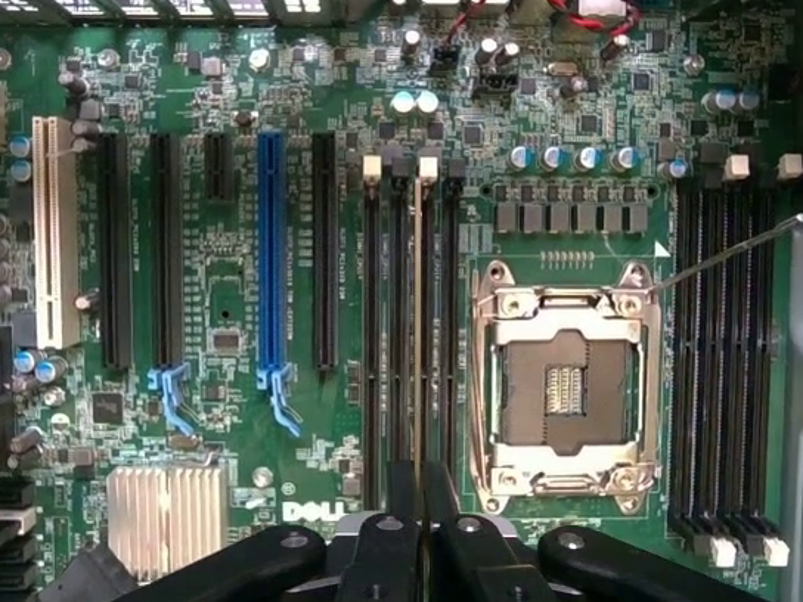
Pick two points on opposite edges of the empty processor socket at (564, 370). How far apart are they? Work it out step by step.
True size ≈ 8.4 cm
Opposite edges: (563, 495), (566, 287)
Size in pixels = √((566 - 563)² + (495 - 287)²) = 208 px
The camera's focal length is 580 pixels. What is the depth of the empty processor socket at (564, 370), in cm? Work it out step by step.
Depth = focal length · true size / size in pixels = 580 · 8.4 / 208 = 23.4 cm
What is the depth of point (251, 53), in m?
0.226
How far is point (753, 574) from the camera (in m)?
0.240
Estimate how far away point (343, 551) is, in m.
0.104
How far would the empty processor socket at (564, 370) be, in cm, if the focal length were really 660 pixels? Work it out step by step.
Depth = focal length · true size / size in pixels = 660 · 8.4 / 208 = 26.7 cm
